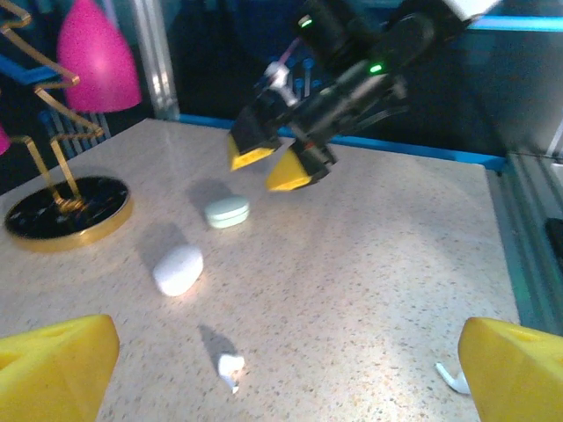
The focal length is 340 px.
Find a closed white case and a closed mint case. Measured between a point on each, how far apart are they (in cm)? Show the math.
Closed white case: at (178, 269), depth: about 35.1 cm
Closed mint case: at (228, 211), depth: about 43.7 cm
Difference across the image: about 7.1 cm
Depth difference = 43.7 - 35.1 = 8.6 cm
Distance = sqrt(difference across the image^2 + depth difference^2) = sqrt(7.1^2 + 8.6^2) = 11.2 cm
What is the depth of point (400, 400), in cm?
26.6
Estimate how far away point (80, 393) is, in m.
0.08
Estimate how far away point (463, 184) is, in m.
0.53
